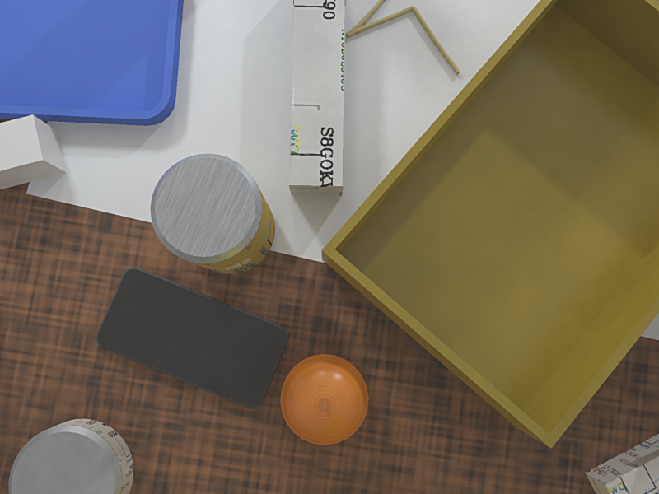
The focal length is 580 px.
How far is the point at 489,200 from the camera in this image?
0.489 m

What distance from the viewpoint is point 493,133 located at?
1.626 ft

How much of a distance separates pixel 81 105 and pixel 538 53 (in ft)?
1.308

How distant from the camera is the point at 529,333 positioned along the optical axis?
0.477 meters

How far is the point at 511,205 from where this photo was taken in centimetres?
48.9

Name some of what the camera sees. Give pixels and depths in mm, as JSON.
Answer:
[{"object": "can", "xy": [212, 214], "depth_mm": 377}, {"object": "phone", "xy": [193, 337], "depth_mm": 469}]

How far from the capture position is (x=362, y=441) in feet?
1.538

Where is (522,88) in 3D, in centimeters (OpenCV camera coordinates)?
(16.8, -13.8, 50.0)

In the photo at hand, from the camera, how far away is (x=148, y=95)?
49.7cm

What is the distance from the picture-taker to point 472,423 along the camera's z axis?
47.1 centimetres

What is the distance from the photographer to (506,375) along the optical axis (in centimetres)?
47.2

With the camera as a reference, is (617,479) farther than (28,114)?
No

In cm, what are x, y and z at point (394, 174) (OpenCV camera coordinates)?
(4.8, -5.3, 42.0)

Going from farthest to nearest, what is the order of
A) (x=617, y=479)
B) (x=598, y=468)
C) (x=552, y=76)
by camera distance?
(x=552, y=76)
(x=598, y=468)
(x=617, y=479)

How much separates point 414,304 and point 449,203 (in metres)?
0.090

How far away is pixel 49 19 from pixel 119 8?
6.1 cm

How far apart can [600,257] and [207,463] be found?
0.368 meters

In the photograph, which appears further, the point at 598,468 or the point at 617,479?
the point at 598,468
